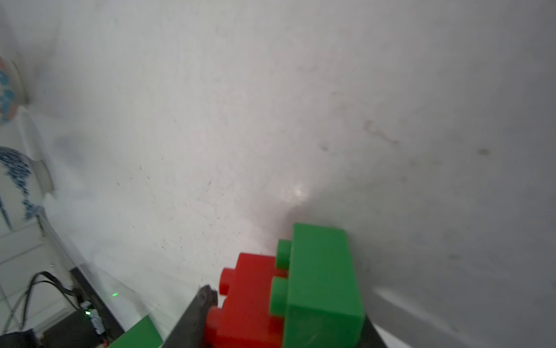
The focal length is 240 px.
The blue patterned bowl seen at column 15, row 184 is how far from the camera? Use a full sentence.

From the viewpoint of this photo, the blue patterned bowl seen at column 15, row 184 is 322 millimetres away.

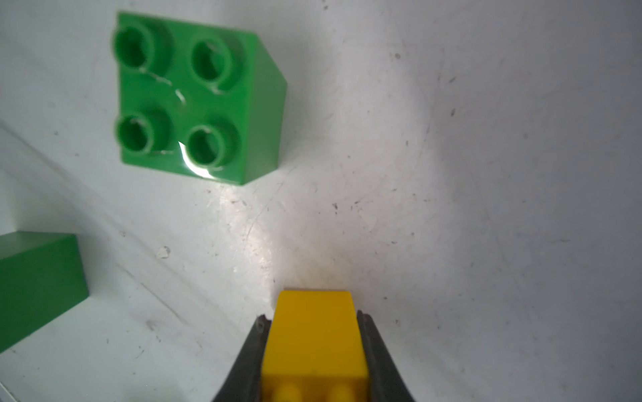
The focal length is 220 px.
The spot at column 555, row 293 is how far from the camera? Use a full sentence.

From the viewpoint of this photo, the spot at column 555, row 293 is 94 millimetres away.

